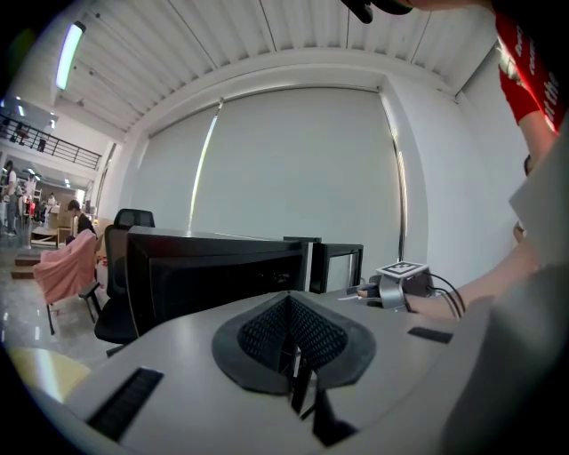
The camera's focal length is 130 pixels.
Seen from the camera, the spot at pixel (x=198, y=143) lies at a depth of 47 inches.
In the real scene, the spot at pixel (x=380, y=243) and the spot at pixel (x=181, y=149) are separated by 87 inches, point to point.
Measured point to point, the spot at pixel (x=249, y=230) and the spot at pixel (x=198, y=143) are 47 inches apart.
